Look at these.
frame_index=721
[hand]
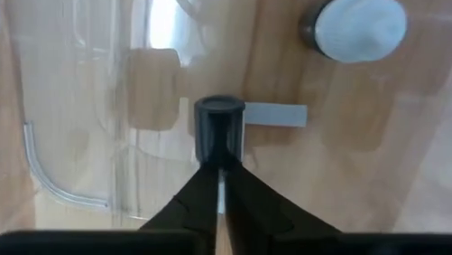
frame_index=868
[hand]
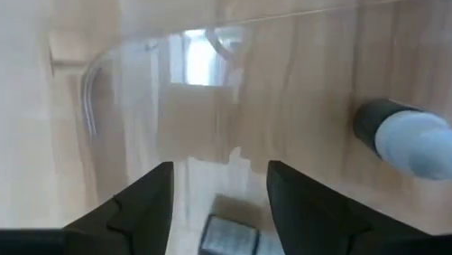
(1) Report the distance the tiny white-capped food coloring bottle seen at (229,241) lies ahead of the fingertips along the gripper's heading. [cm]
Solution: 0.9 cm.
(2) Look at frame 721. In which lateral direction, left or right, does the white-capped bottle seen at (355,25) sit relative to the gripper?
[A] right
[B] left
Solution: [A]
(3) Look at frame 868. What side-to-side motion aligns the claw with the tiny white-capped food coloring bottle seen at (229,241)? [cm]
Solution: Right 0.5 cm.
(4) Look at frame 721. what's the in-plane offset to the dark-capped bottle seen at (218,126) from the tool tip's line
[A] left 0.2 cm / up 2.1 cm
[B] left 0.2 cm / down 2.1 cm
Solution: [A]
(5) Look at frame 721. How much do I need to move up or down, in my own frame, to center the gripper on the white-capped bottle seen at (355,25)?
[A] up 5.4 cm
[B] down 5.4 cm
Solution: [A]
